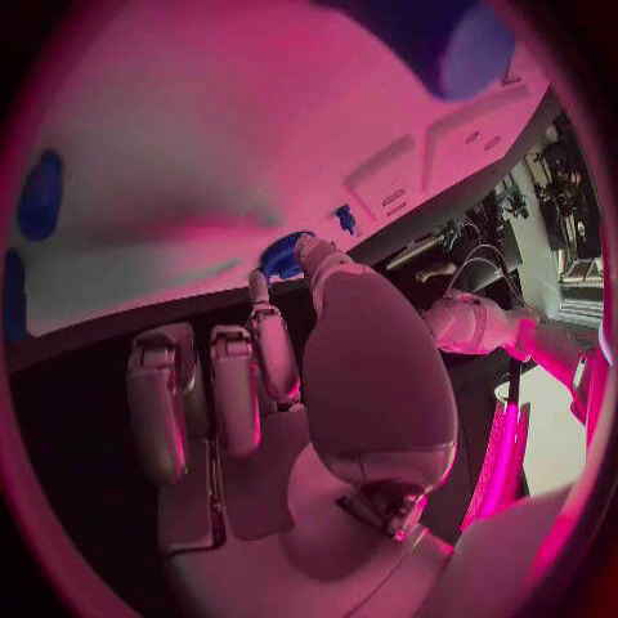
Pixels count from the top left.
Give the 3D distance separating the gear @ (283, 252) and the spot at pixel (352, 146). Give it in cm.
9.3
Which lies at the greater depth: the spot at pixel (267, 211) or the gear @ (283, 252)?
gear @ (283, 252)
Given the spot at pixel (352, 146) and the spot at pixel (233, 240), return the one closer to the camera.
spot at pixel (352, 146)
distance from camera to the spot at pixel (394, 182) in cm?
11.6
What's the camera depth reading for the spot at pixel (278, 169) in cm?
7.5
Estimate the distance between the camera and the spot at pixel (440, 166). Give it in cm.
11.0
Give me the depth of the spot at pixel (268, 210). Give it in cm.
10.4
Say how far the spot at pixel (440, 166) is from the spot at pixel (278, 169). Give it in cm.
15.3
